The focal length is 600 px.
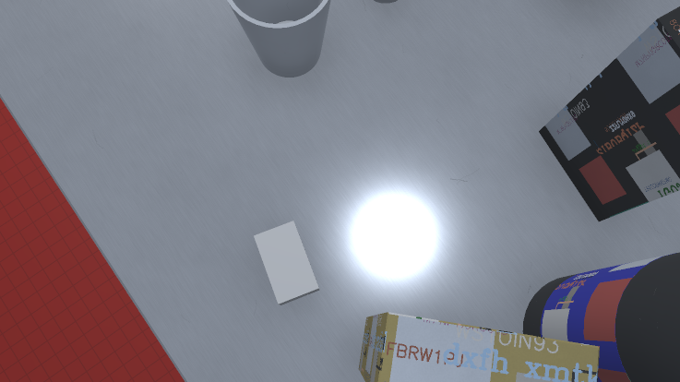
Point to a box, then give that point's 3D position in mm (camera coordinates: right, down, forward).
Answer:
(478, 370), at (62, 80, 267)

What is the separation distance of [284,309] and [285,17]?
0.24 meters

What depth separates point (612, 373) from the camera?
318mm

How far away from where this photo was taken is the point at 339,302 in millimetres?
461

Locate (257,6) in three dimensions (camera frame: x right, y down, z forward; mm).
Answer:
(-65, -145, 471)

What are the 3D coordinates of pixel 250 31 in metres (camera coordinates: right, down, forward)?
(-0.062, -0.111, 0.418)

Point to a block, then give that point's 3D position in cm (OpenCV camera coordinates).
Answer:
[286,263], at (-3.9, 5.3, 44.1)

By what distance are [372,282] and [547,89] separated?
0.22 meters

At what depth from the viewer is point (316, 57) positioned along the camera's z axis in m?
0.49

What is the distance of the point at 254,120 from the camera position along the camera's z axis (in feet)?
1.61

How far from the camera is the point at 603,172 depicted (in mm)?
431

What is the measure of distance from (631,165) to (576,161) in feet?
0.21

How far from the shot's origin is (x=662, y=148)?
14.09 inches

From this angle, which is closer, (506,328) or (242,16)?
(242,16)

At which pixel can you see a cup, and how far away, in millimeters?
(281, 2), 483 millimeters

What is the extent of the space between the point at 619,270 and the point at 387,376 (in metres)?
0.16

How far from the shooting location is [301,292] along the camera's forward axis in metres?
0.44

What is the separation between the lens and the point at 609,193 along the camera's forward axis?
1.439ft
